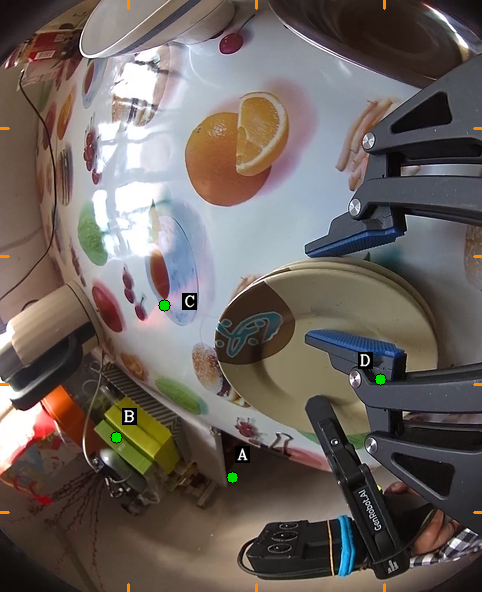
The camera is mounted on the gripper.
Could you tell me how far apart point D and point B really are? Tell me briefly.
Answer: Somewhere around 20.6 in.
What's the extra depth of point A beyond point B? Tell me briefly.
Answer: 16.8 in farther.
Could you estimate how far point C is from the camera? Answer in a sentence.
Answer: I'd estimate 8.8 in.
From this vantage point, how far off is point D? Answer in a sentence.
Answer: That's 2.7 in.
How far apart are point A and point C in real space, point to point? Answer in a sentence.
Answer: It comes to 38.8 in.
